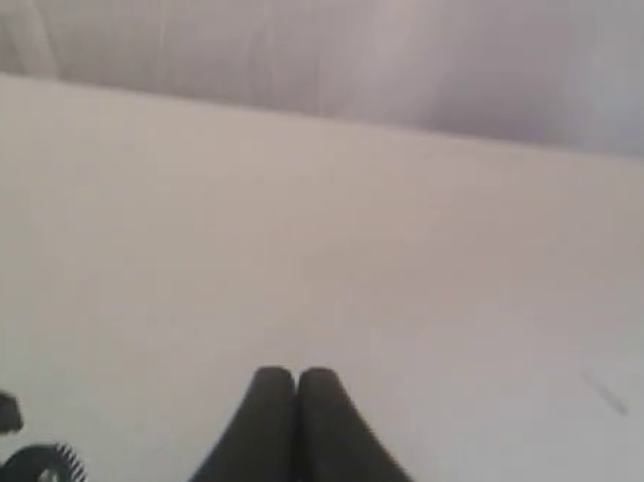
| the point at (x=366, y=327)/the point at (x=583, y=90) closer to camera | The point at (x=366, y=327) |
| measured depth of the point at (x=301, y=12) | 70cm |
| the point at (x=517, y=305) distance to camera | 51cm |
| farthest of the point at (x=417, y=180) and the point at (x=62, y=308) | The point at (x=417, y=180) |
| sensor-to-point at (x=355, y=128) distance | 71cm |
